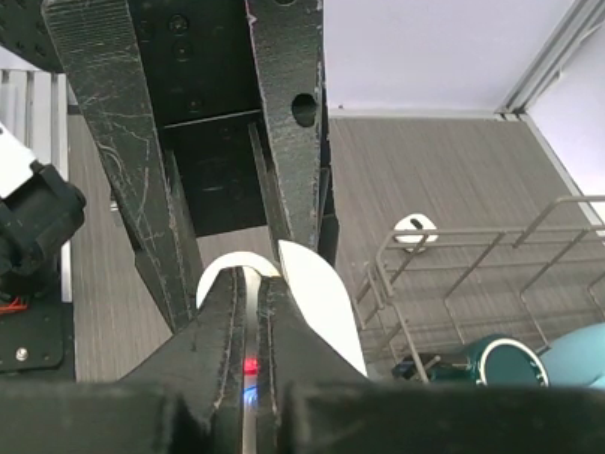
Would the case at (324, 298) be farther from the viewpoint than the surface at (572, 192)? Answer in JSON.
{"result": false}
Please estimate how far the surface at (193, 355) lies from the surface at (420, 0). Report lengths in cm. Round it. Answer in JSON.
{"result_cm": 80}
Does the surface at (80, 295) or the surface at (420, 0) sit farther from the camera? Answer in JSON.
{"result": "surface at (420, 0)"}
